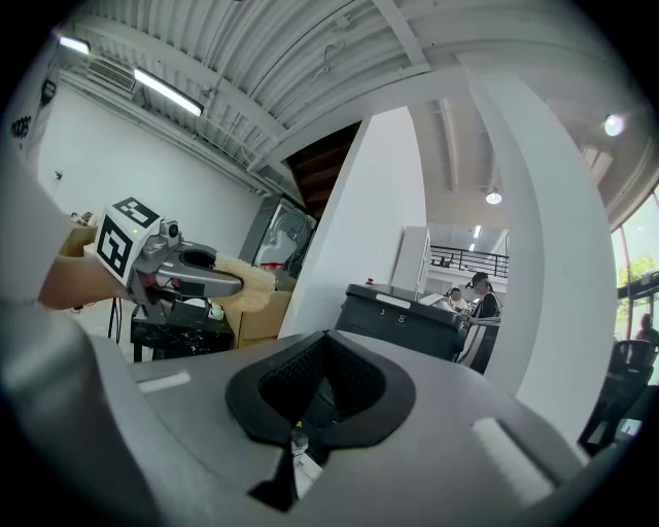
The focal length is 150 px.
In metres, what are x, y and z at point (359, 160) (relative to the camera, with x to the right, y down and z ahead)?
(0.207, -0.656, 0.943)

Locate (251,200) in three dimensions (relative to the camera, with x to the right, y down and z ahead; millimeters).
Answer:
(-1589, -1172, 2909)

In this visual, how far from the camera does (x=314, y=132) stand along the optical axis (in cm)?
133.6

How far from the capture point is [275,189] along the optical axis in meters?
2.69

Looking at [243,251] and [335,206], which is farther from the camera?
[243,251]

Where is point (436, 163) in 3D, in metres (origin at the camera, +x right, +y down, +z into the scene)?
(2.900, -2.558, 3.365)

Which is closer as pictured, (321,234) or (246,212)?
(321,234)

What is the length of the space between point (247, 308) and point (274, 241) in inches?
56.18

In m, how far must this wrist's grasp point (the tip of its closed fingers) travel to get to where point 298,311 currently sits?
0.70

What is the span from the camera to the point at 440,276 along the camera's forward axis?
466.0cm

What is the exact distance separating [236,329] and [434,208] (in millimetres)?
5803

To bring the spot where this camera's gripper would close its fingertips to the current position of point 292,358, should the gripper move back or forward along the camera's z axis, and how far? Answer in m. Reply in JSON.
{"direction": "back", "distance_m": 0.034}

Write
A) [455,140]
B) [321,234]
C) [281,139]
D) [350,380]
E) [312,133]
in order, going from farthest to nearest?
[455,140], [281,139], [312,133], [321,234], [350,380]

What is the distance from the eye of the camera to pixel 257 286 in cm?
19.4

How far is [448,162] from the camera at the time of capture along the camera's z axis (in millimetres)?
3159

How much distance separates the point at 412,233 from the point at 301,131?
64.76 inches

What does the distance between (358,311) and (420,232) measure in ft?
4.54

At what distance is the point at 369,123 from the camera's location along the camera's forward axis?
3.227 ft

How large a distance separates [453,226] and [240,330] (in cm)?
601.1

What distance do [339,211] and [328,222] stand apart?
9.6 cm

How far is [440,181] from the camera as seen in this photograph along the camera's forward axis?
3.82m

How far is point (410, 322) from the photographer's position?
0.52 meters

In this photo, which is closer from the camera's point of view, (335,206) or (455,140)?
(335,206)

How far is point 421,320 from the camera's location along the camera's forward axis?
1.627 feet

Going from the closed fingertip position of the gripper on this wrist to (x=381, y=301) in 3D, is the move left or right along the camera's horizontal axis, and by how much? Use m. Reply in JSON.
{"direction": "right", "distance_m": 0.199}

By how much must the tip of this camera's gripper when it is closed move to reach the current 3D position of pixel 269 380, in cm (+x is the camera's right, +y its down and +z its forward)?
(-2.0, 0.2, -5.0)

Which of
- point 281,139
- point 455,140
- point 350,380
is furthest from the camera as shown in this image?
point 455,140
